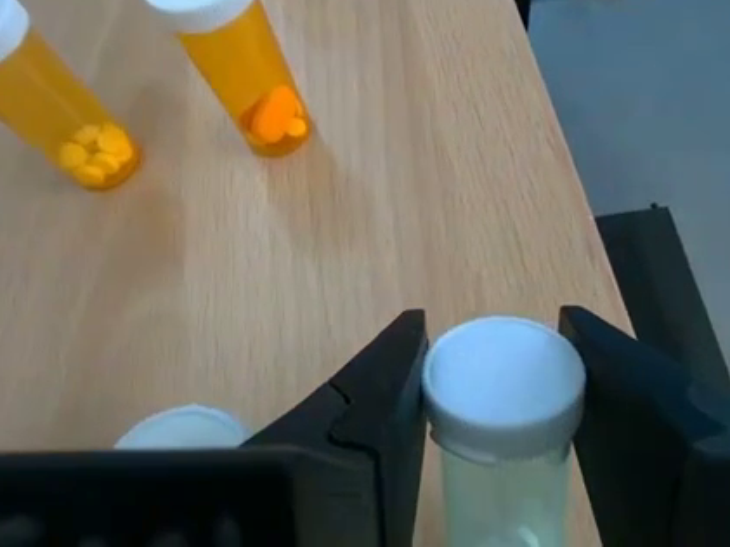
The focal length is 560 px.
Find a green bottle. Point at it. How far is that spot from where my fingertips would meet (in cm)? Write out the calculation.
Where the fingertips would meet: pixel (498, 330), depth ≈ 10.9 cm
Green bottle: pixel (505, 400), depth ≈ 8.5 cm
Forward = object depth - fingertip depth = 8.5 - 10.9 = -2.4 cm
Right of the fingertips ≈ -0.1 cm
Down from the fingertips ≈ 0.6 cm
Total distance = sqrt(forward^2 + right^2 + down^2) = sqrt((-2.4)^2 + (-0.1)^2 + 0.6^2) = 2.5 cm
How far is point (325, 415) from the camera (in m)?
0.065
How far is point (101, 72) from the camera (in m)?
0.205
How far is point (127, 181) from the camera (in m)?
0.182
